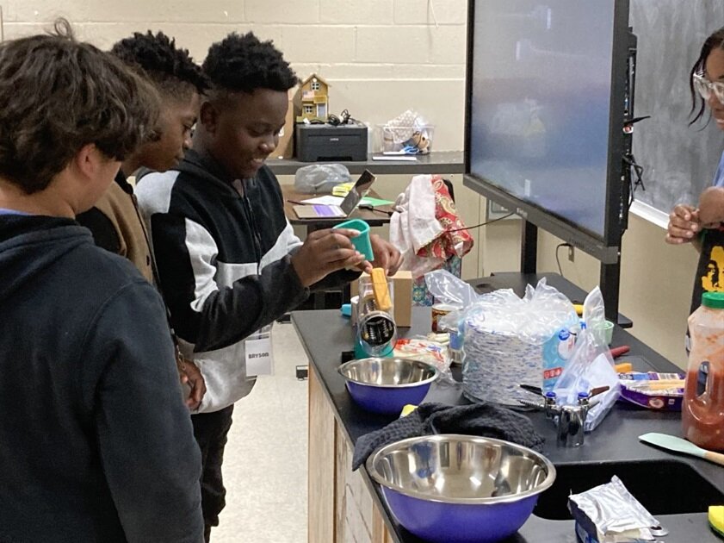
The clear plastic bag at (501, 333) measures 1 foot across.
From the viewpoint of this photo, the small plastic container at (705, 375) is 9 feet away.
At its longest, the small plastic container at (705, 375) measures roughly 1 foot.
